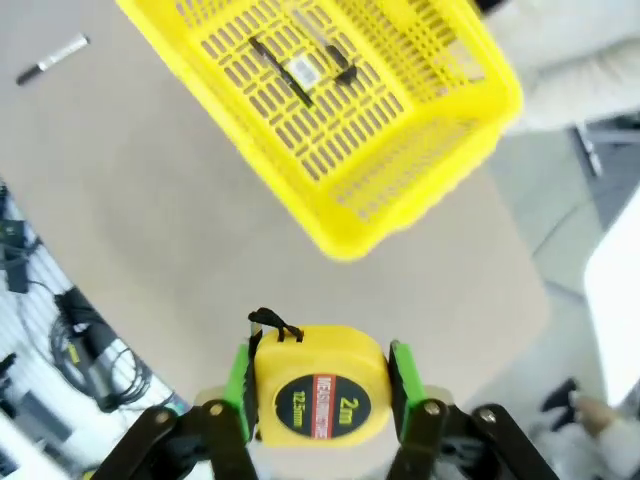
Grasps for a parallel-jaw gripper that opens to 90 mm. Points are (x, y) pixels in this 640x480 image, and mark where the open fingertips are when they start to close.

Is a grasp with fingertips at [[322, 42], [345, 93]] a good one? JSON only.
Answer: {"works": true}

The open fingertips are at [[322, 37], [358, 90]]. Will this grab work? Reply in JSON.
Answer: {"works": true}

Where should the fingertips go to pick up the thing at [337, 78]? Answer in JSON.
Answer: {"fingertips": [[325, 75], [355, 58]]}

